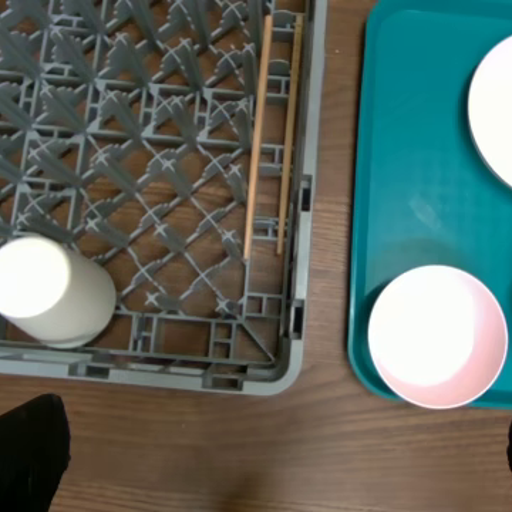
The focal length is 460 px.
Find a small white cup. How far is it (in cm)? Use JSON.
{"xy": [49, 286], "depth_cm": 30.3}
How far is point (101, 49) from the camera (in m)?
0.447
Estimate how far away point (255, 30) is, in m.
0.442
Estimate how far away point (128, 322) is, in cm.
41.7
